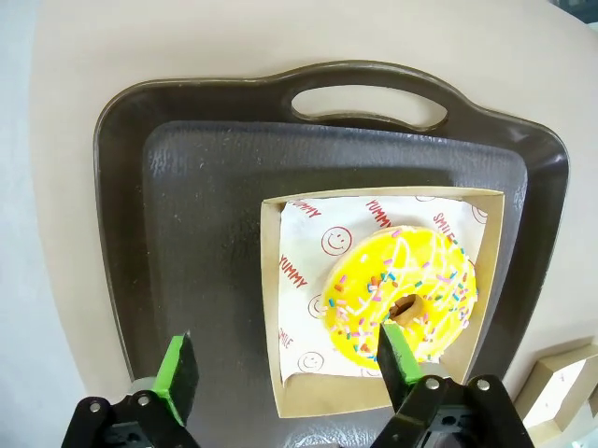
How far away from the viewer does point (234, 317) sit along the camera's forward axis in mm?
219

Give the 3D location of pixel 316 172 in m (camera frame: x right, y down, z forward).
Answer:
(0.014, -0.034, 0.193)

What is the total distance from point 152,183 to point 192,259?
0.053 meters

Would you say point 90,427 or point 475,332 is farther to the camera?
point 475,332

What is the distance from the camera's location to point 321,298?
0.186 meters

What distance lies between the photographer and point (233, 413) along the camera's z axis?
24.8 centimetres

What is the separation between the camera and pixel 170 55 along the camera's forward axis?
0.165 meters

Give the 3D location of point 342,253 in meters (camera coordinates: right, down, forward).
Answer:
(0.028, 0.013, 0.189)

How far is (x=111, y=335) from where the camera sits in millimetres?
216

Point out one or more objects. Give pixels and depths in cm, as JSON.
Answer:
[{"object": "yellow donut", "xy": [369, 290], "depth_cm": 16.8}]

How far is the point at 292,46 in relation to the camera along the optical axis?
0.170 m

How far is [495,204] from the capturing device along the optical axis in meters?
0.173

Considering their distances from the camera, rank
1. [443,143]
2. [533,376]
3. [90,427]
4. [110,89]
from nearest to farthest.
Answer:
[90,427] → [110,89] → [443,143] → [533,376]

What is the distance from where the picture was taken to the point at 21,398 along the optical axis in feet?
0.775

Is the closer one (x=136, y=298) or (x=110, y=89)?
(x=110, y=89)

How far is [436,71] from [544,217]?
12.6 cm

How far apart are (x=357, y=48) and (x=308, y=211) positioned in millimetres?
99
